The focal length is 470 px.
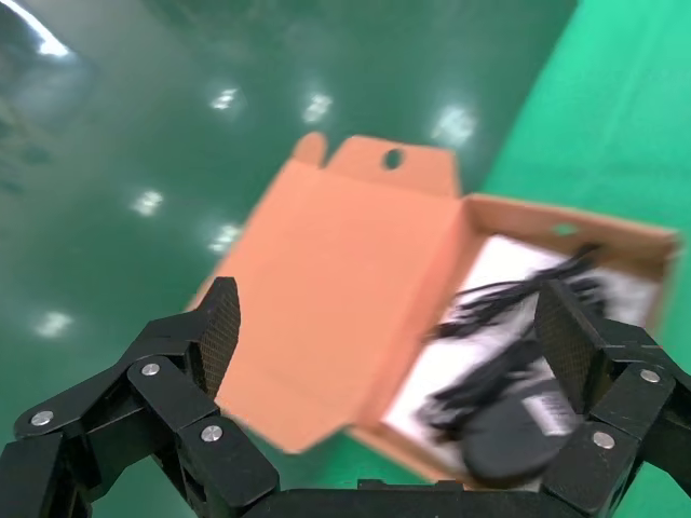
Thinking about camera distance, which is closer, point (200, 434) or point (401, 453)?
point (200, 434)

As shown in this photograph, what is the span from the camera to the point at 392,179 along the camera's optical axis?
505mm

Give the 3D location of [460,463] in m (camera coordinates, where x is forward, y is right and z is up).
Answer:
(0.365, 0.091, -0.162)

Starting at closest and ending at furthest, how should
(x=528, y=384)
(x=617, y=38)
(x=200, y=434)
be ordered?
(x=200, y=434) → (x=528, y=384) → (x=617, y=38)

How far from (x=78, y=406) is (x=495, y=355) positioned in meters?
0.351

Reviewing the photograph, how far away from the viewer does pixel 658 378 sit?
100mm

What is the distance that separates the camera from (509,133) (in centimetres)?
50.5

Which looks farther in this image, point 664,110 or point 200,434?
point 664,110

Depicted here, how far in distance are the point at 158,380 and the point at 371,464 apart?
33.3 cm

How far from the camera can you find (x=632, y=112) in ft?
1.472

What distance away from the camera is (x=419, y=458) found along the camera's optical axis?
0.382 m

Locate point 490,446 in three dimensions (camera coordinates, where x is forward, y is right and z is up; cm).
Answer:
(35.6, 11.2, -14.5)

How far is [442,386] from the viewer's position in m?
0.403

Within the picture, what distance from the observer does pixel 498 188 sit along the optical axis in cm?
47.8

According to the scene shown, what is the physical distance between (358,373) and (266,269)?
16.6 centimetres

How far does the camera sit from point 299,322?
456mm

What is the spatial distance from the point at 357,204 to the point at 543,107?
0.227 m

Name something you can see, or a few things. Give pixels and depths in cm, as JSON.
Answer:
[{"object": "box", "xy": [595, 220], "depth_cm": 36.9}, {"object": "mouse", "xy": [512, 436], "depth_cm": 35.2}]
